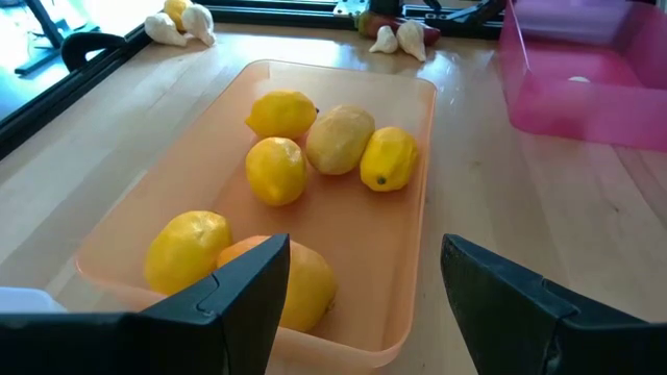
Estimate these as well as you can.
- To set a sponge in the same half of the image as the whitish garlic bulb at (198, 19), should the robot put it in the left or right half?
- Left
- Suppose you list the objects from nearest to farthest relative to the camera. Is the whitish garlic bulb listed earlier than the lemon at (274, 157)?
- No
- If the image centre were the origin and the x-axis pointed right, would the whitish garlic bulb's x value be positive or negative?
- Negative
- If they were matching objects, which would take up more pixels in this wrist-camera shot, the whitish garlic bulb or the lemon?
- The lemon
